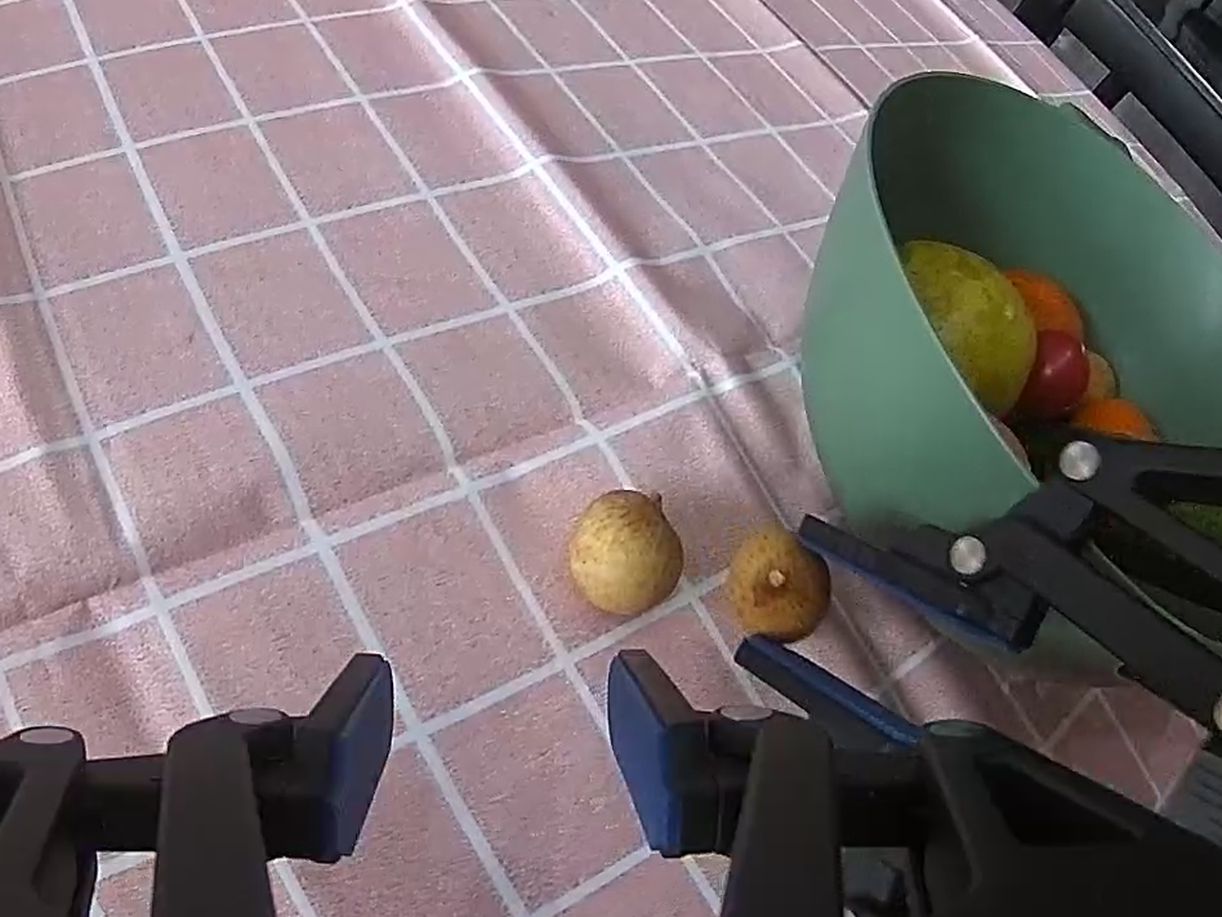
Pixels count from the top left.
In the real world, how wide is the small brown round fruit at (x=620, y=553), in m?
Probably around 0.025 metres.

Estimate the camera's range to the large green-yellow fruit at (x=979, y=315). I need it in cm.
That's 23.2 centimetres.

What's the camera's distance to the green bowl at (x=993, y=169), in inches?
I'd say 11.4 inches.

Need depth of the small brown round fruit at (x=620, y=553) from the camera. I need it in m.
Looks like 0.210 metres.

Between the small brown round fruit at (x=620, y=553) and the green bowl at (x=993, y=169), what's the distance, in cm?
Best guess: 20.1 centimetres.

